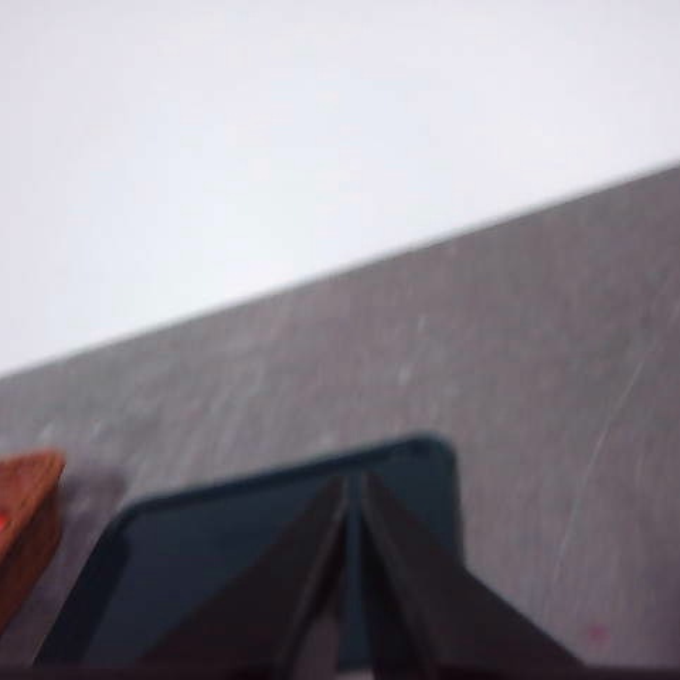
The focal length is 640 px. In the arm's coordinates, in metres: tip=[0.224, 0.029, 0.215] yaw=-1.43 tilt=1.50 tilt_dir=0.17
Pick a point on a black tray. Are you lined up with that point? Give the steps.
Black tray: at (211, 546)
Spot straight below the gripper: below the picture
Gap right in the picture ~ -0.179 m
Gap up in the picture ~ 0.228 m
Picture right, in the arm's axes = (cos(yaw), sin(yaw)) = (cos(-1.43), sin(-1.43)) = (0.140, -0.990)
Picture up, in the arm's axes = (-sin(yaw), cos(yaw)) = (0.990, 0.140)
Move = gap right * picture right + gap up * picture up = -0.179 * (0.140, -0.990) + 0.228 * (0.990, 0.140) = (0.201, 0.209) m
Goal = tip + move = (0.224, 0.029) + (0.201, 0.209) = (0.425, 0.238) m
Distance to move = sqrt(0.201**2 + 0.209**2) = 0.290 m
Lined up (within 0.02 m)? 0.290 >= 0.02, so no
